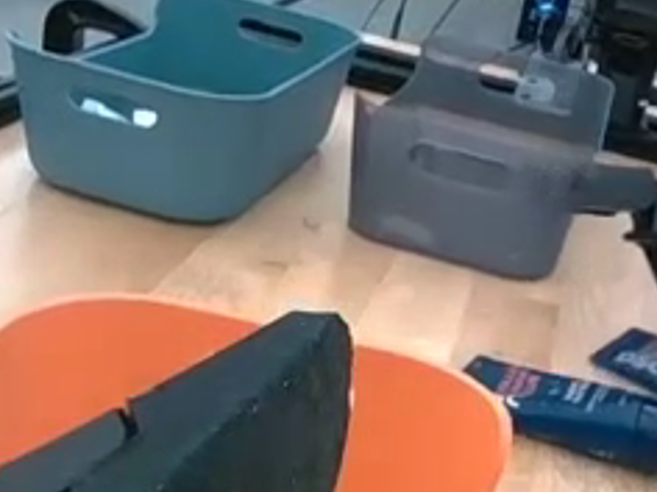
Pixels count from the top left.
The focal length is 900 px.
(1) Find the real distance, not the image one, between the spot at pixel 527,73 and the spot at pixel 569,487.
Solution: ~9.0 inches
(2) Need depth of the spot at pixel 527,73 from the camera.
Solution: That's 18.9 inches.
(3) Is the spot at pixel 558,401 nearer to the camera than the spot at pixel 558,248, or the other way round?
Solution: Looks like the spot at pixel 558,401.
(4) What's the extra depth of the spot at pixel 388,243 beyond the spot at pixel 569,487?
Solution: The gap is 6.4 inches.
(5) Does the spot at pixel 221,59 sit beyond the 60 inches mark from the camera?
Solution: no
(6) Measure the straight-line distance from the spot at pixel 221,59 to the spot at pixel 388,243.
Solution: 8.9 inches
